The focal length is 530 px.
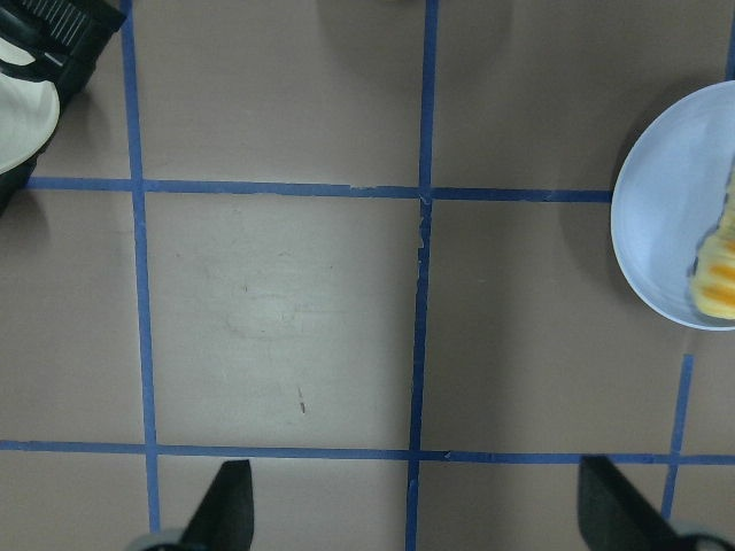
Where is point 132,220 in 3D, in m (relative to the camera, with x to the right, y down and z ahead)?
(-0.200, -0.048, 0.448)

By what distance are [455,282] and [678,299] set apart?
0.189 metres

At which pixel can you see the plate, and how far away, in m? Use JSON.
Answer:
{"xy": [666, 219], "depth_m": 0.448}

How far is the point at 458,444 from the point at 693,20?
1.325ft

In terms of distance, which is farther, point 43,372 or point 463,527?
point 463,527

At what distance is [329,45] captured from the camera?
1.382 ft

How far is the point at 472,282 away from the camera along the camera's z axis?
0.459 m

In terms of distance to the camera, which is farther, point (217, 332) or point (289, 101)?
point (217, 332)

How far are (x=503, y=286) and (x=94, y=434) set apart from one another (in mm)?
391

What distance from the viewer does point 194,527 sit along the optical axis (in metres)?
0.113

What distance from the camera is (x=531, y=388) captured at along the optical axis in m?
0.478

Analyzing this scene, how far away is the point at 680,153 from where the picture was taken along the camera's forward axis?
437mm

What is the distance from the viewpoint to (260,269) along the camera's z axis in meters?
0.456

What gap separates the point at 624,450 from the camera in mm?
491

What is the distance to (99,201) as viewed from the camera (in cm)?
44.5

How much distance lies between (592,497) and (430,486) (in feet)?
1.267

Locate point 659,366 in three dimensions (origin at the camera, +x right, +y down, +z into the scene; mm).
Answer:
(258, 80, 475)

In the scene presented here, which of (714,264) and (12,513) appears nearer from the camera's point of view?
(714,264)
